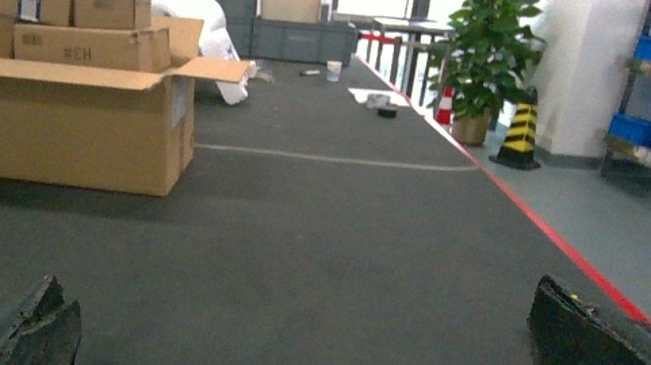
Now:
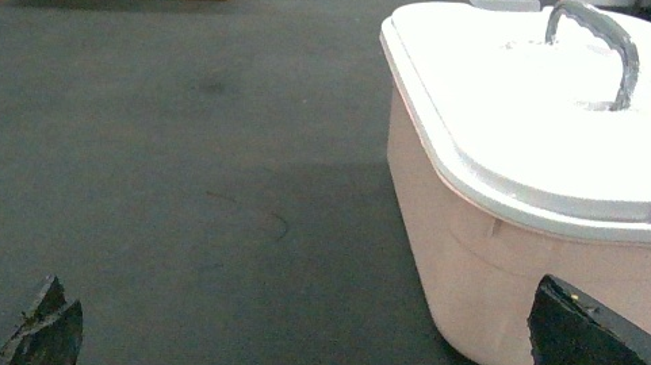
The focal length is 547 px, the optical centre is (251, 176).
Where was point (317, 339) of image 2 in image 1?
out of view
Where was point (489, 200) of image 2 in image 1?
out of view
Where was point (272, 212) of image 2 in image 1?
out of view
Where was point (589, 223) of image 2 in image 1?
out of view
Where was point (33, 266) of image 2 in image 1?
out of view
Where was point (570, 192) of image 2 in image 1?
out of view
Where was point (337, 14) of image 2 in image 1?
[279, 226]
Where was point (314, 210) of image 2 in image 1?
out of view
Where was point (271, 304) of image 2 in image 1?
out of view
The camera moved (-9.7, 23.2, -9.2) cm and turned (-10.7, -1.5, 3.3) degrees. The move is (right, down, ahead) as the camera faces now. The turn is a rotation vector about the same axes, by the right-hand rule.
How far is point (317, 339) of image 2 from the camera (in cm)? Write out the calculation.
Match in image 1: out of view, so can't triangulate
Estimated depth ≈ 37.0 cm
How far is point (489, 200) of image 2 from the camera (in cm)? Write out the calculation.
Match in image 1: out of view, so can't triangulate
Estimated depth ≈ 25.6 cm
